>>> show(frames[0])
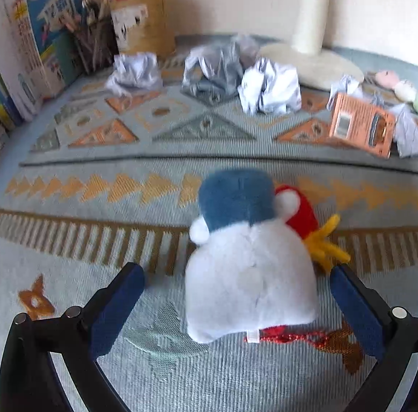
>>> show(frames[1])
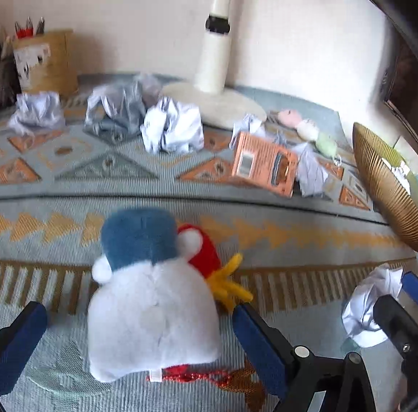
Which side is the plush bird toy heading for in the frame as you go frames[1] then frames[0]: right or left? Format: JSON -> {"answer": "right"}
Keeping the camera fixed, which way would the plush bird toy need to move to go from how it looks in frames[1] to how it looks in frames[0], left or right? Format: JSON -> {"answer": "right"}
